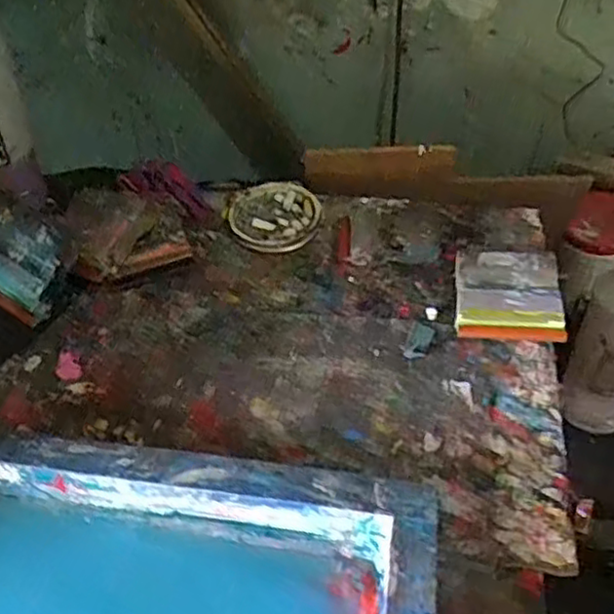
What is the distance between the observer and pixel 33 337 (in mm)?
641

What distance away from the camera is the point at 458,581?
18.54 inches

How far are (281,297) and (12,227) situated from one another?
0.931ft

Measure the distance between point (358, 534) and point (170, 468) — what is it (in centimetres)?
14.1

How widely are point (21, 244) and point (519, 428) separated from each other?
48.8 centimetres

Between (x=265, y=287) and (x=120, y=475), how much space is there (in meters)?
0.250

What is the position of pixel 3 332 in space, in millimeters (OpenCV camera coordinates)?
(-298, 25, 648)

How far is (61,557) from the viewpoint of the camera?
48.9cm

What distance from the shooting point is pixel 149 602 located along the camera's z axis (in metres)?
0.466

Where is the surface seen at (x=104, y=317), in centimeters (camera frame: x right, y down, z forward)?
(-19.9, 1.0, 65.6)

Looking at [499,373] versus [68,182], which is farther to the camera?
[68,182]

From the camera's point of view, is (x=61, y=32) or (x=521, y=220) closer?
(x=521, y=220)

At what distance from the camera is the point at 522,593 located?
465 millimetres

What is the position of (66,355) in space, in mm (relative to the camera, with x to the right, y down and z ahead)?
(-225, 45, 622)

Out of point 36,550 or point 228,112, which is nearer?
point 36,550

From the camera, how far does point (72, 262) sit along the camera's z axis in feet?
2.101

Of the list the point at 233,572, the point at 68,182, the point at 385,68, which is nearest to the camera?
the point at 233,572

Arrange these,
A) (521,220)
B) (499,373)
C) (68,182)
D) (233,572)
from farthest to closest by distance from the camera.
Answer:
(68,182) > (521,220) > (499,373) > (233,572)

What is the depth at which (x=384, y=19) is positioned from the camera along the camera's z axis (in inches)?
35.52

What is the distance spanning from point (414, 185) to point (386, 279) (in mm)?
174

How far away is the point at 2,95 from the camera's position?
26.35 inches

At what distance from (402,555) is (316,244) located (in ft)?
1.155

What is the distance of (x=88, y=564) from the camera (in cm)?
48.5
